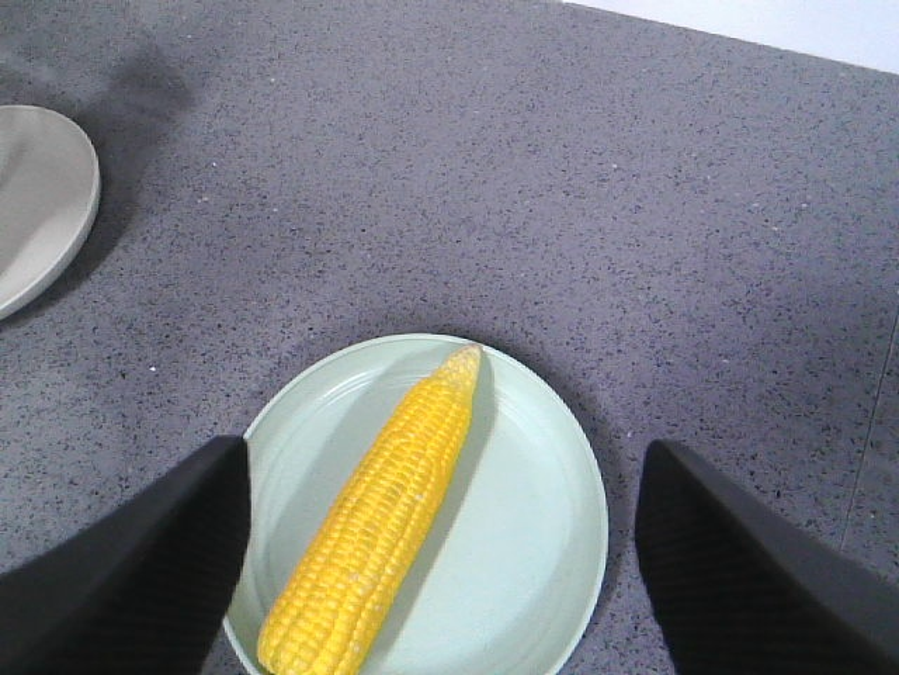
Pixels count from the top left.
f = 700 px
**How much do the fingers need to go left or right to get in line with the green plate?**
1.0 inches to the right.

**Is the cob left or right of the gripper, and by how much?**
2.0 inches to the left.

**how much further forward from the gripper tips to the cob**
5.4 inches.

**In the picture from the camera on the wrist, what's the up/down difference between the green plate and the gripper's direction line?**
7.2 inches down.

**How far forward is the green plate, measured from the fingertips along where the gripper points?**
6.7 inches.

